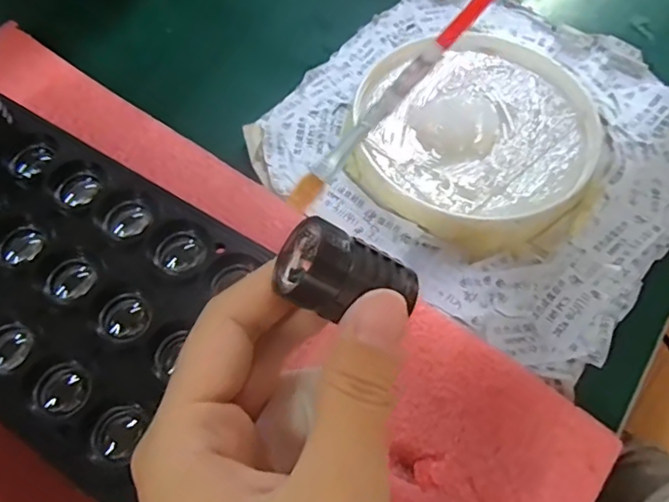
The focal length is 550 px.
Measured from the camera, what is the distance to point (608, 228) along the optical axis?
0.27m

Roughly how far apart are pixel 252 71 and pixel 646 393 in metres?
0.58

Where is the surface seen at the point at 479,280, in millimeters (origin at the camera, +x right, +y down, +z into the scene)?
(65, 13, 254)

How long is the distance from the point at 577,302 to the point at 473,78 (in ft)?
0.42

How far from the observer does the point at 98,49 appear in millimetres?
342

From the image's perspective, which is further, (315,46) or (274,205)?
(315,46)

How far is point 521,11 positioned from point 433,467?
0.27 m

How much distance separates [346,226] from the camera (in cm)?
26.7

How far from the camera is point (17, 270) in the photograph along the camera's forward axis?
0.20 m

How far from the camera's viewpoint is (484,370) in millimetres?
225

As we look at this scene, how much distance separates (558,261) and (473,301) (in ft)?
0.15

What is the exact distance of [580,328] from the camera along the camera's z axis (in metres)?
0.24

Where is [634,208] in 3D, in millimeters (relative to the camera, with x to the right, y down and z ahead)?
(144, -20, 276)

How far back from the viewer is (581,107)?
28.7 cm

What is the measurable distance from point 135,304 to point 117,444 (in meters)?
0.05

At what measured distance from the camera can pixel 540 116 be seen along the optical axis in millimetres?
288

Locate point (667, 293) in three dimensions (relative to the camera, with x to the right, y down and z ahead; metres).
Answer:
(0.150, 0.019, 0.258)

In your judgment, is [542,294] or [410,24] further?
[410,24]

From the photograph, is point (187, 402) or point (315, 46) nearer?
point (187, 402)

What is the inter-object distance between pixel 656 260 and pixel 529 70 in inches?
4.59

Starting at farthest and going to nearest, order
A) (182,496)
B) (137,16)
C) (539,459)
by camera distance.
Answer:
(137,16) > (539,459) > (182,496)

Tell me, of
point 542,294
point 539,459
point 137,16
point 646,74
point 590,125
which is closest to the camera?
point 539,459

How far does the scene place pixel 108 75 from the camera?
0.33 metres
